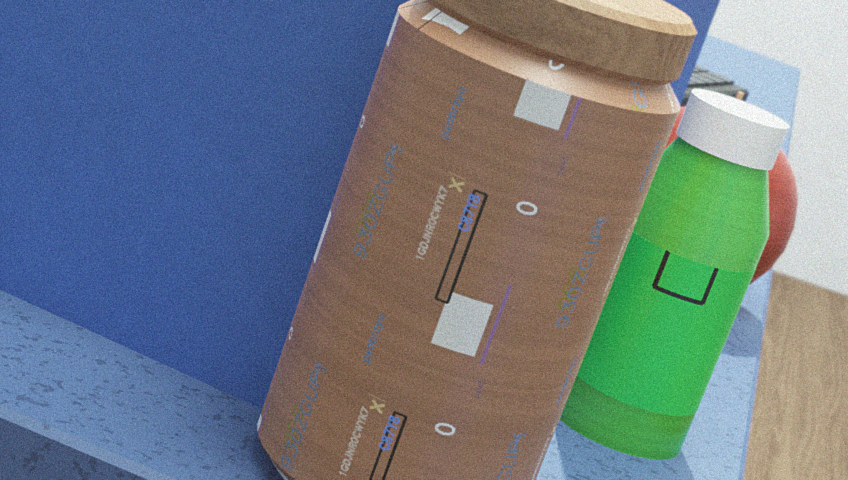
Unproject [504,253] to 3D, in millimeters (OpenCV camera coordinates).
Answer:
(18, 3, 415)

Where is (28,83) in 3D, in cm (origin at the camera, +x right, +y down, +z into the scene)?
(-10.5, -4.2, 49.3)

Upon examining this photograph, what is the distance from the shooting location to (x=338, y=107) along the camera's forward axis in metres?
0.47

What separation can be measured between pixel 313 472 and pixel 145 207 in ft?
0.31

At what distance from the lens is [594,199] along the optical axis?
1.369ft

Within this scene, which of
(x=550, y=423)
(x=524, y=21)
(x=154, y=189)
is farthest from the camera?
(x=154, y=189)

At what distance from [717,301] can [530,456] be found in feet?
0.38

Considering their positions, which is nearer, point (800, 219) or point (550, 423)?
point (550, 423)

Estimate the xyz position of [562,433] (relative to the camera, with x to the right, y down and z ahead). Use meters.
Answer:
(0.041, 0.057, 0.548)

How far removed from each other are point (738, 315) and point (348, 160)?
0.34 meters

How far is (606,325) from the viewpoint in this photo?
1.791ft

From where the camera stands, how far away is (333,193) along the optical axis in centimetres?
47.3

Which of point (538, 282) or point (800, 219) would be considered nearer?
point (538, 282)

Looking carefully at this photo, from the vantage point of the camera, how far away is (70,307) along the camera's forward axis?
1.644ft

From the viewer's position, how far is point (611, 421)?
0.55 meters

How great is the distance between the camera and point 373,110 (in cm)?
43.1

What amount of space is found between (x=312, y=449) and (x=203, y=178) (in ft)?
0.28

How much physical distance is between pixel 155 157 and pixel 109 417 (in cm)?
7.3

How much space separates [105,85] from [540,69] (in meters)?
0.14

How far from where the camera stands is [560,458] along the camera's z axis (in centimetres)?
52.8

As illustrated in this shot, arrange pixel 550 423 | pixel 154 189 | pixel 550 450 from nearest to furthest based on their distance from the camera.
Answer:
pixel 550 423
pixel 154 189
pixel 550 450

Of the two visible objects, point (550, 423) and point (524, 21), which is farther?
point (550, 423)

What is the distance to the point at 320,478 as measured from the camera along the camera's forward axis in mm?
436
